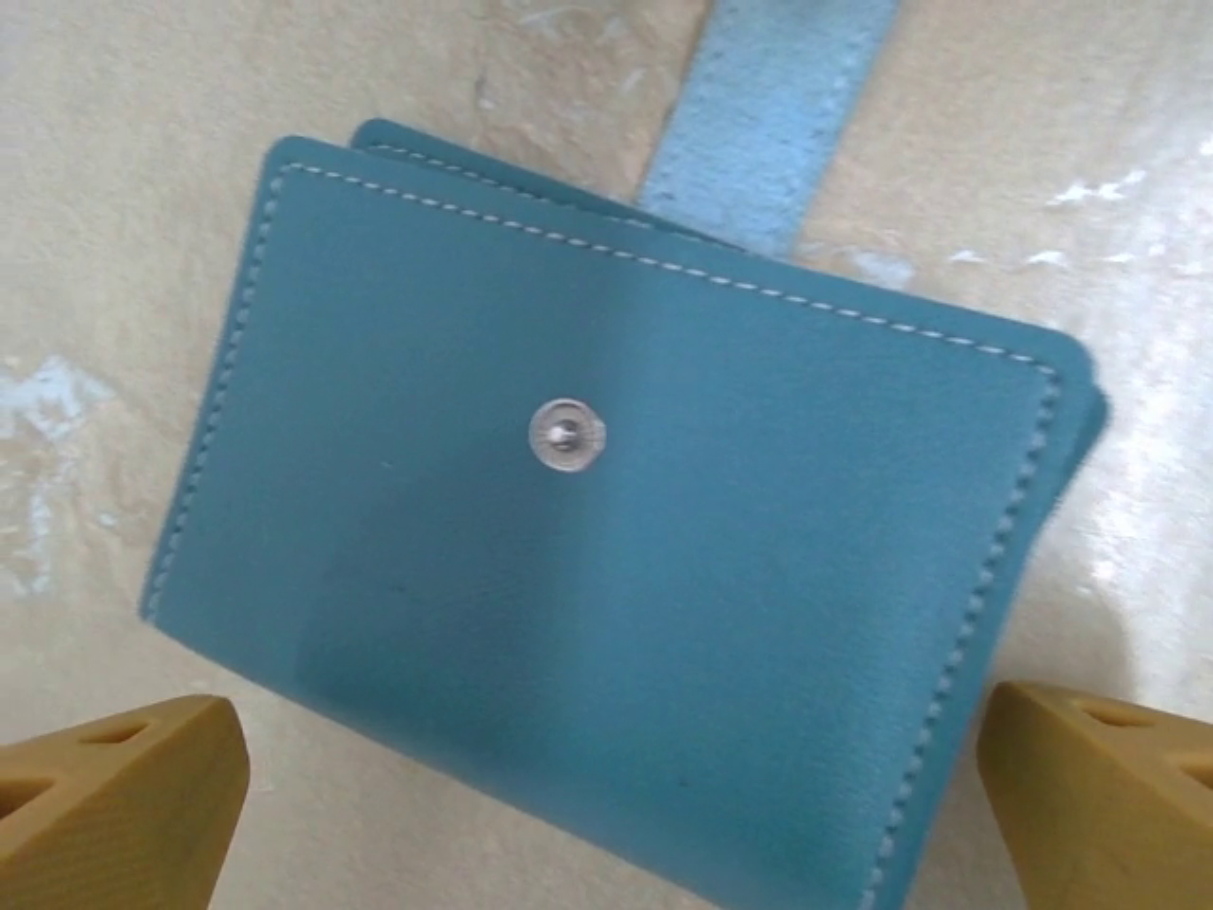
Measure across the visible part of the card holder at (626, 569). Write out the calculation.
Real size ≈ 10.2 cm
Edges: (204, 403), (992, 652)
Size in pixels = √((992 − 204)² + (652 − 403)²) = 826 px
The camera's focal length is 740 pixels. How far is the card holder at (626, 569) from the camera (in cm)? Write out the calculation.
Distance = focal length × real size ÷ size in pixels = 740 × 10.2 ÷ 826 = 9.1 cm
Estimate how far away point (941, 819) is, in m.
0.099
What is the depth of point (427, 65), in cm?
10.6
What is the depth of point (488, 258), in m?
0.090
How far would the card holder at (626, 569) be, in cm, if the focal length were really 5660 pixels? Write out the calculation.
Distance = focal length × real size ÷ size in pixels = 5660 × 10.2 ÷ 826 = 69.9 cm
